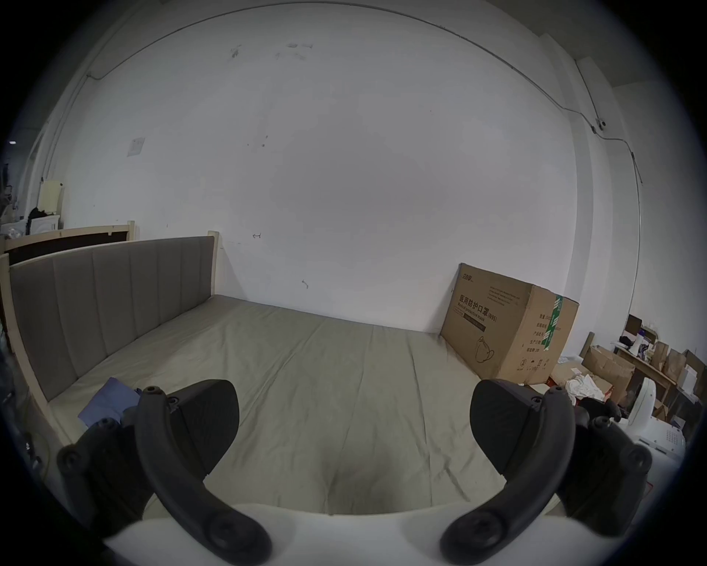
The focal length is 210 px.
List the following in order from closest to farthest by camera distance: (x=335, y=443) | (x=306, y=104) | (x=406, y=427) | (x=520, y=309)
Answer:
1. (x=335, y=443)
2. (x=406, y=427)
3. (x=520, y=309)
4. (x=306, y=104)

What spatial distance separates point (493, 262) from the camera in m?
1.244

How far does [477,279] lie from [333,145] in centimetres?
111.6

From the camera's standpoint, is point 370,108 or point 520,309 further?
point 370,108

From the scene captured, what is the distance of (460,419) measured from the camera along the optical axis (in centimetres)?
53.8

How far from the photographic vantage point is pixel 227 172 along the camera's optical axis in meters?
1.000

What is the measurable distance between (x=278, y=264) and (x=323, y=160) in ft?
2.116

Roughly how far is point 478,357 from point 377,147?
1.267 metres

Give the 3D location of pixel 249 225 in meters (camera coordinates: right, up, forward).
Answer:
(-0.603, 0.339, 1.088)

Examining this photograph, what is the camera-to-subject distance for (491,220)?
1.178 metres

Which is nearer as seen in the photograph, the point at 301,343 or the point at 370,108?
the point at 301,343

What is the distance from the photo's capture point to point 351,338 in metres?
1.011

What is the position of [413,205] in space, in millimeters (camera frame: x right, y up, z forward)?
(346, 458, 1131)

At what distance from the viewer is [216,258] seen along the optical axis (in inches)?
43.65

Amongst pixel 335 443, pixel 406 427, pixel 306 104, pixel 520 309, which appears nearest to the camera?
pixel 335 443

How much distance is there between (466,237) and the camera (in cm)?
119.5

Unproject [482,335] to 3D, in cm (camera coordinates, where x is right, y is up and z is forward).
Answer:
(64.9, -26.3, 91.0)

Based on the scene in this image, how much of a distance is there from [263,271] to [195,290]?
0.409 metres

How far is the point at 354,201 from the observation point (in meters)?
1.107

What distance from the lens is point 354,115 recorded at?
3.231 ft

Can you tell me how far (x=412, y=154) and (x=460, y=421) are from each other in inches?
52.22

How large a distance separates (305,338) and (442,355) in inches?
27.70

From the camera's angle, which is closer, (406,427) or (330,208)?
(406,427)
